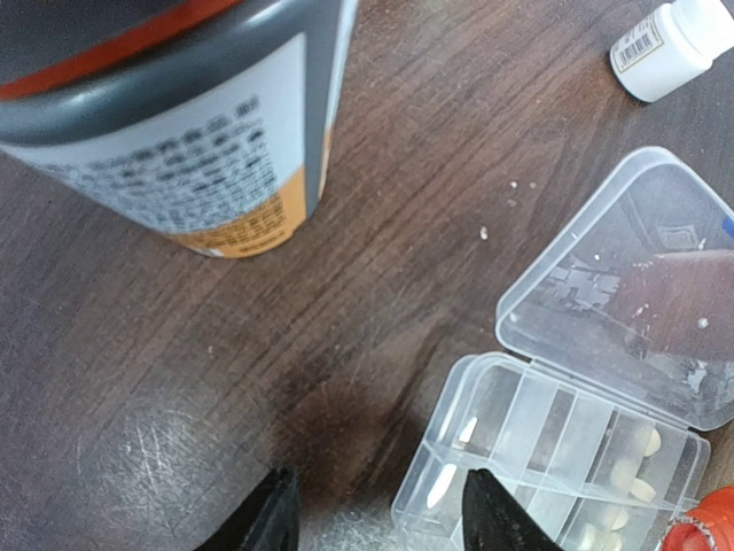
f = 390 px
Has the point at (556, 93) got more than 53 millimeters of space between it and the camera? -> Yes
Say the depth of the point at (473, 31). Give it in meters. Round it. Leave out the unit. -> 0.13
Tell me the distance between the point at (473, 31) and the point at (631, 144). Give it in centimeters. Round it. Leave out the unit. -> 8
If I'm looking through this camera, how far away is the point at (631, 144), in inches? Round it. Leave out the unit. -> 5
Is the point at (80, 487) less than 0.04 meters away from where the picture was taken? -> No
